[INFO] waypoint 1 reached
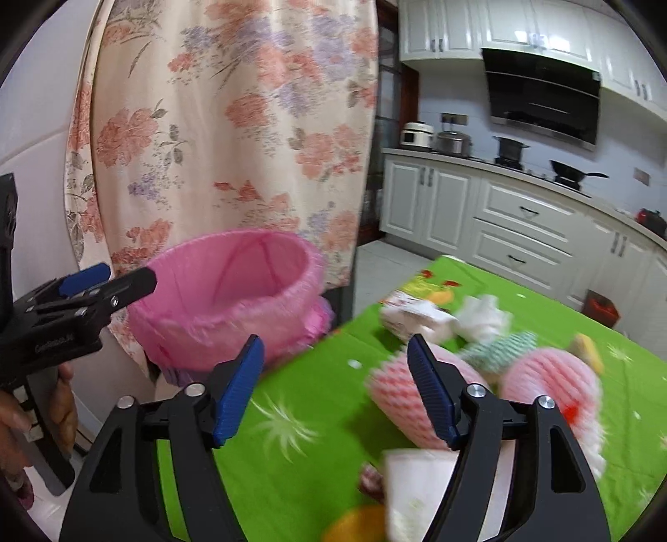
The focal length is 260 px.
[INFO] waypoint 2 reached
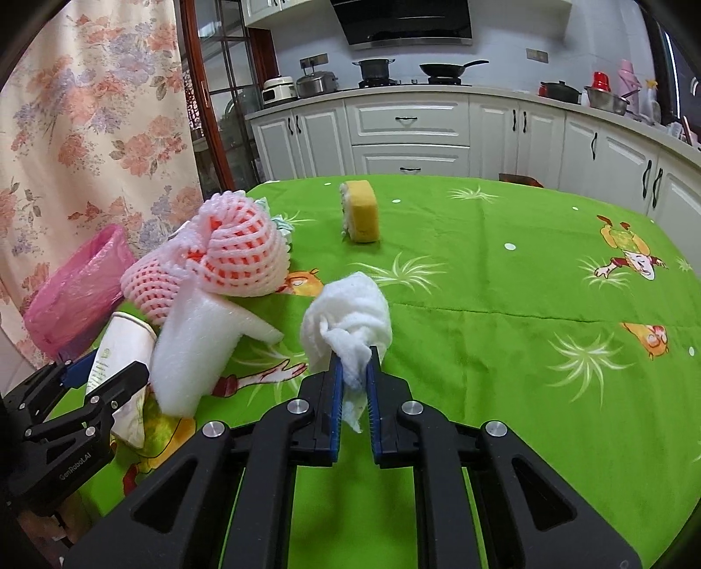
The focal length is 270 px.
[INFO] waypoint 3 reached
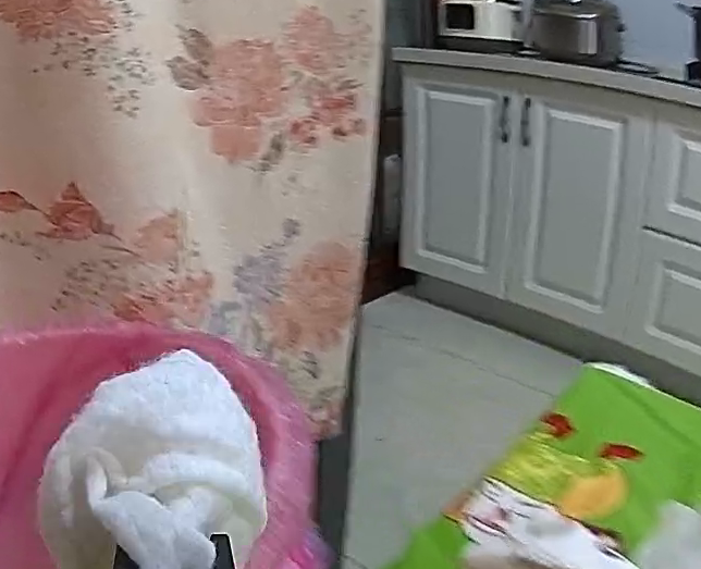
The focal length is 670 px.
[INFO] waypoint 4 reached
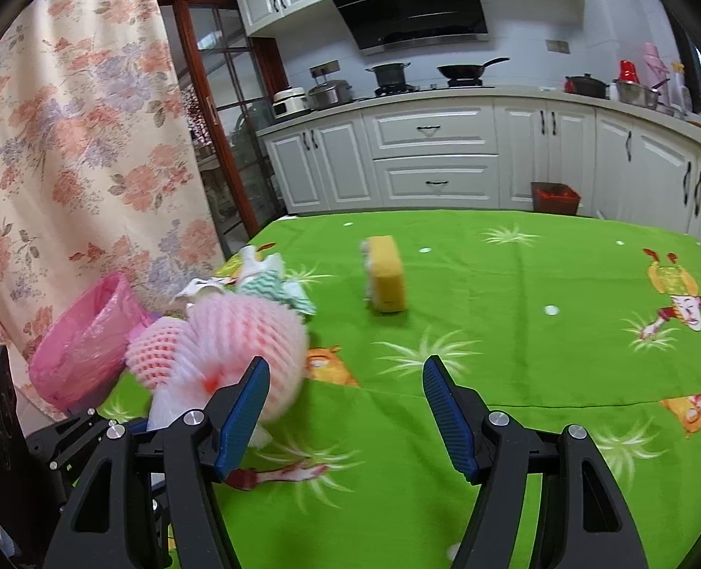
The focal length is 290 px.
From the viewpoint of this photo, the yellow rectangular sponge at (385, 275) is 22 centimeters away.
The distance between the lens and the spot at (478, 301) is 24 centimeters.
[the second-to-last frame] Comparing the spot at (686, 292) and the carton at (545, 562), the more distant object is the spot at (686, 292).
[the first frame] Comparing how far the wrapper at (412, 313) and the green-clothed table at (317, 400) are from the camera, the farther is the wrapper.
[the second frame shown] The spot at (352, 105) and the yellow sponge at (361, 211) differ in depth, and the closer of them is the yellow sponge at (361, 211).
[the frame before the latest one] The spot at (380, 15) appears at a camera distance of 65 centimeters.
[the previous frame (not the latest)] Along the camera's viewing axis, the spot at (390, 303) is 219 centimeters out.
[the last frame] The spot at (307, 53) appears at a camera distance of 172 centimeters.
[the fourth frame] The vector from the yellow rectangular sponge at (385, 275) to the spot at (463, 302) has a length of 8 centimeters.
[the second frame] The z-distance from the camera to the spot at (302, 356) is 18 centimeters.
